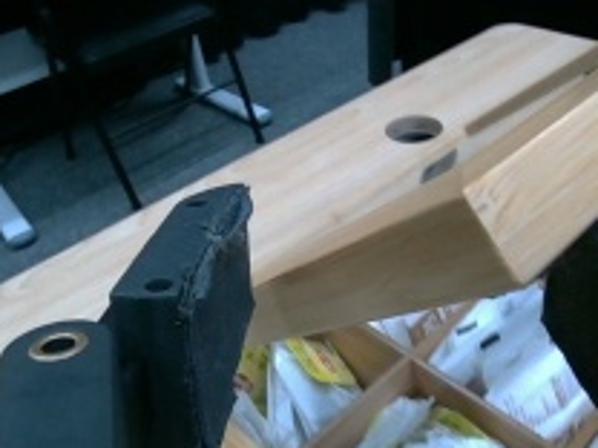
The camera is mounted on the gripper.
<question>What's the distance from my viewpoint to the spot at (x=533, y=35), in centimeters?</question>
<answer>66.4 centimeters.</answer>
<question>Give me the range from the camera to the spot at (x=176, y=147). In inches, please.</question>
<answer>78.8 inches.</answer>
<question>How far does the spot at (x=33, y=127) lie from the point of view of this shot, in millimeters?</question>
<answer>2151 millimeters.</answer>
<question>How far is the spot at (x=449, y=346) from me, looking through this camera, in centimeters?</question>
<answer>24.3 centimeters.</answer>
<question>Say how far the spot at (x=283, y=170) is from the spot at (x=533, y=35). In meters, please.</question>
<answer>0.345 meters.</answer>
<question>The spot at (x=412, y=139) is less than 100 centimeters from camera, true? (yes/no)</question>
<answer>Yes.</answer>
